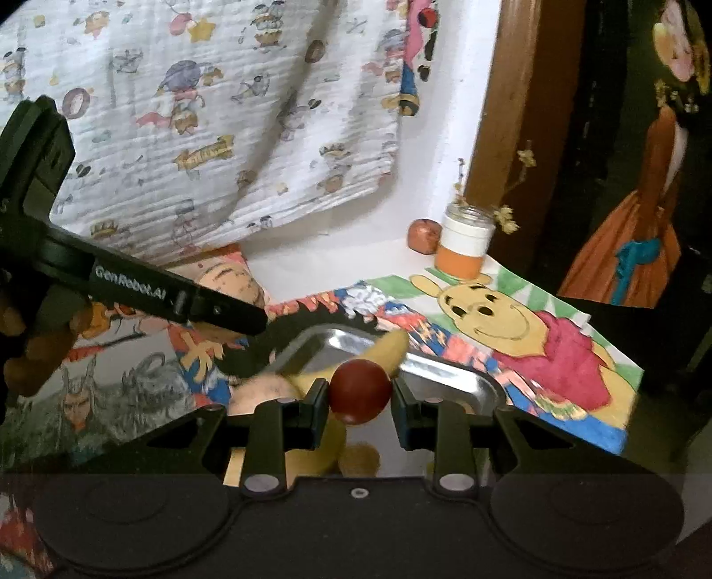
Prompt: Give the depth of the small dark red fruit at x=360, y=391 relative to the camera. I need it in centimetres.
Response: 12.9 cm

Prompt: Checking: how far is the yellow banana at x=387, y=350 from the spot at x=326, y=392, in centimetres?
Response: 16.2 cm

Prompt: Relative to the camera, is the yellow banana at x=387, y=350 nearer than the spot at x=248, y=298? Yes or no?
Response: no

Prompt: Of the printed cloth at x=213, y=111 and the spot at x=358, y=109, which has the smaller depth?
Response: the printed cloth at x=213, y=111

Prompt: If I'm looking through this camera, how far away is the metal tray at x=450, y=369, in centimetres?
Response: 30.4 cm

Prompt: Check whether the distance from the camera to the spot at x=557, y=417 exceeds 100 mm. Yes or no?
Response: yes

